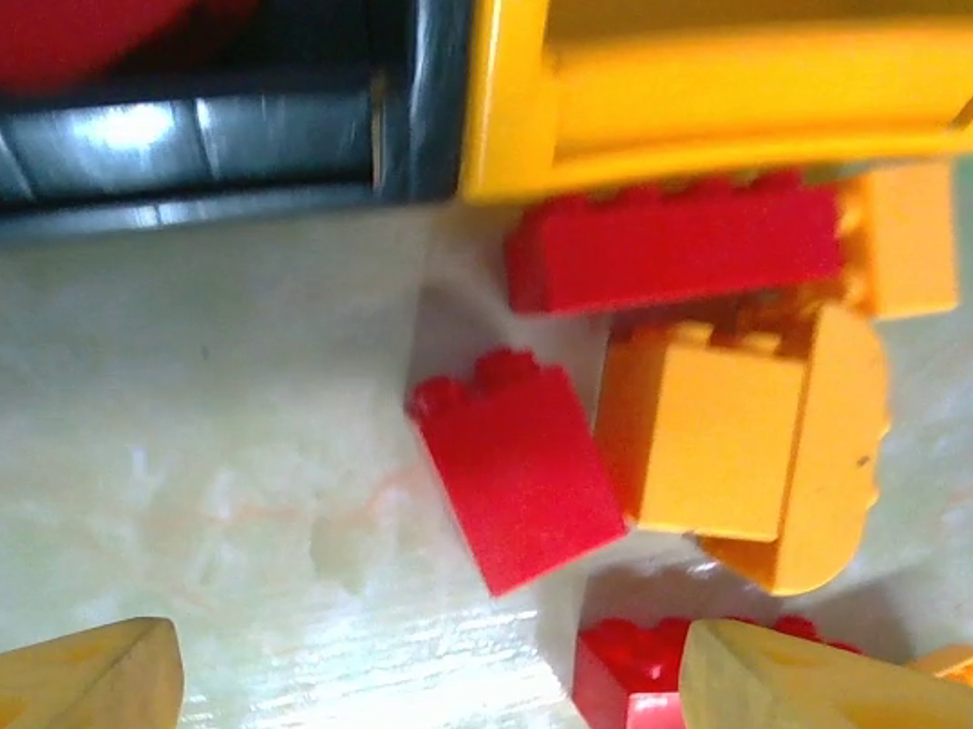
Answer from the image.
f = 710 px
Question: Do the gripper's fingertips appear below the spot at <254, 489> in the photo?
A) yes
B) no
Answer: A) yes

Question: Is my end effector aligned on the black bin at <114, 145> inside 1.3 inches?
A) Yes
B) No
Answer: B) No

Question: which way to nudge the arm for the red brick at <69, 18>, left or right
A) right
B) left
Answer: B) left

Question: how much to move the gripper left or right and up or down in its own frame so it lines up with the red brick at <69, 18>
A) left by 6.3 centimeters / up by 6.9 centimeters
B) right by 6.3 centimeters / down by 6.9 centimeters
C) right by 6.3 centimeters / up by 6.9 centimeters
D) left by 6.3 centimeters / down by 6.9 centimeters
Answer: A) left by 6.3 centimeters / up by 6.9 centimeters

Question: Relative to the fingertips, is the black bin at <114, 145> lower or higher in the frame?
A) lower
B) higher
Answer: B) higher

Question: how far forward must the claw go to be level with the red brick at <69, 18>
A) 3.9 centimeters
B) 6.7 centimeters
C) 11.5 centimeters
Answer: B) 6.7 centimeters

